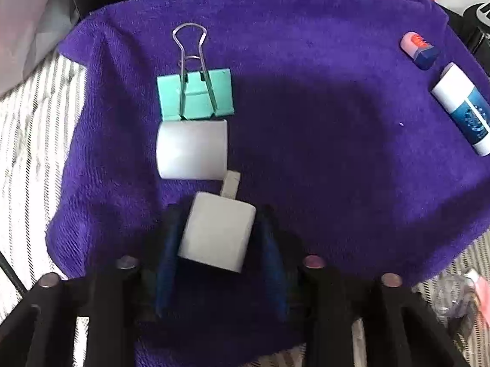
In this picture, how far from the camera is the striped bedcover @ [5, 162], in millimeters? 144
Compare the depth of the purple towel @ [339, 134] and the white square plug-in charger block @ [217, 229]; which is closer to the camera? white square plug-in charger block
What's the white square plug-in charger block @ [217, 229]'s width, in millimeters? 25
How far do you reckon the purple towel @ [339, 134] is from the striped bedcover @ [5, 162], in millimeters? 229
